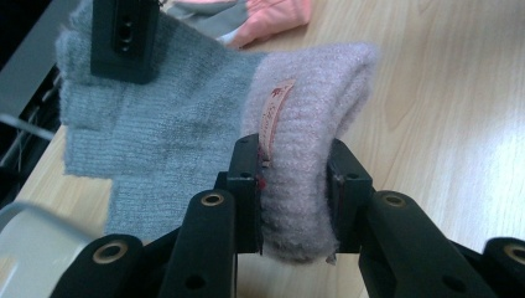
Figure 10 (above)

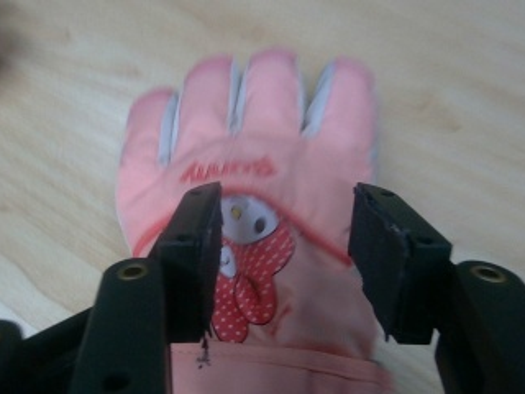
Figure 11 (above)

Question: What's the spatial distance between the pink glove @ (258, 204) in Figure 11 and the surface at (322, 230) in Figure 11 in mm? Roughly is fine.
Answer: 23 millimetres

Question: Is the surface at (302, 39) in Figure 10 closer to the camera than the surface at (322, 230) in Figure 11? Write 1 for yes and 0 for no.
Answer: 0

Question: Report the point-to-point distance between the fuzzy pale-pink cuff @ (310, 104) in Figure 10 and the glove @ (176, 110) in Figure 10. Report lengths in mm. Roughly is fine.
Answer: 67 millimetres

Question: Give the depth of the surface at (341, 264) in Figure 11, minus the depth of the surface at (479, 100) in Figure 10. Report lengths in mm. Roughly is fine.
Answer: -96 millimetres

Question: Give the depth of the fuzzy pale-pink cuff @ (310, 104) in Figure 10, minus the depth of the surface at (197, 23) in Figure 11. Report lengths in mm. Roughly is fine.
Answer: -114 millimetres

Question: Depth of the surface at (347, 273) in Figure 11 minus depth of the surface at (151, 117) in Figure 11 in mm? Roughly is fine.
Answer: -45 millimetres

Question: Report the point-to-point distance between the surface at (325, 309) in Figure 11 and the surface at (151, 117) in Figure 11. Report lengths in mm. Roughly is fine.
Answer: 106 millimetres

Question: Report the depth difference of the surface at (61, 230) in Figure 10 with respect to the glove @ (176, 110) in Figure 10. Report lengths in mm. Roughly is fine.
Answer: 74 millimetres

